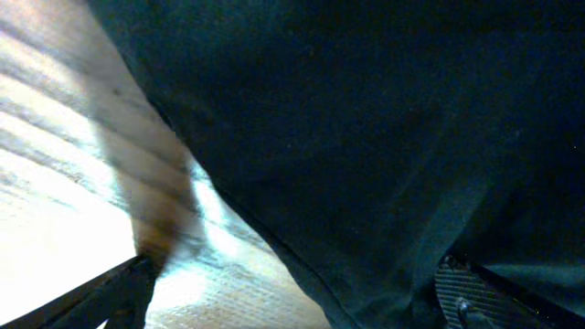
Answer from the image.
> What's the planar correction from the current tool axis to the dark fabric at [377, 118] in cm?
2.1 cm to the right / 5.1 cm up.
